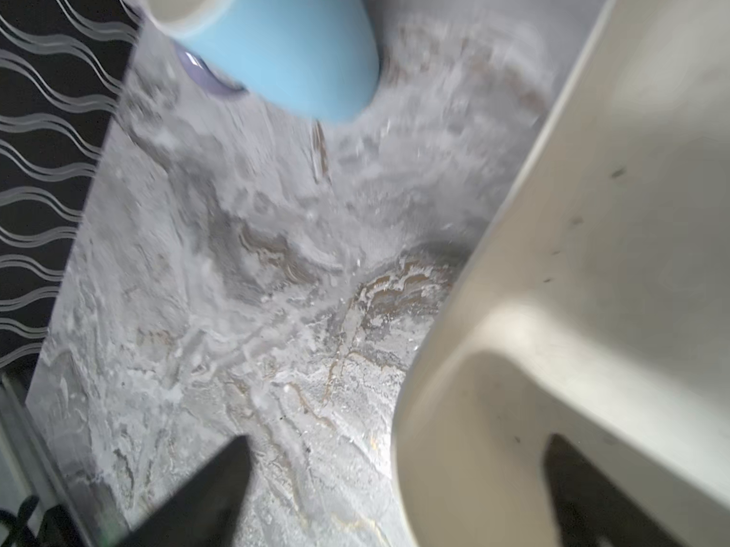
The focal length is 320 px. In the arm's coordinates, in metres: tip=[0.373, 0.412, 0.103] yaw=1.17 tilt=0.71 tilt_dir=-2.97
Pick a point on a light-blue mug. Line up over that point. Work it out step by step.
Light-blue mug: at (294, 44)
Going straight down, the gripper lands at: (409, 439)
Gap right in the image ≈ -0.056 m
Gap up in the image ≈ 0.152 m
Image right, in the arm's axes = (cos(yaw), sin(yaw)) = (cos(1.17), sin(1.17)) = (0.390, 0.921)
Image up, in the arm's axes = (-sin(yaw), cos(yaw)) = (-0.921, 0.390)
Move = gap right × image right + gap up × image up = -0.056 × (0.390, 0.921) + 0.152 × (-0.921, 0.390) = (-0.162, 0.008) m
New position = tip + move = (0.373, 0.412) + (-0.162, 0.008) = (0.211, 0.420) m
Length of the move = √((-0.162)² + 0.008²) = 0.162 m
Already lined up (within 0.02 m)? 0.162 ≥ 0.02, so no
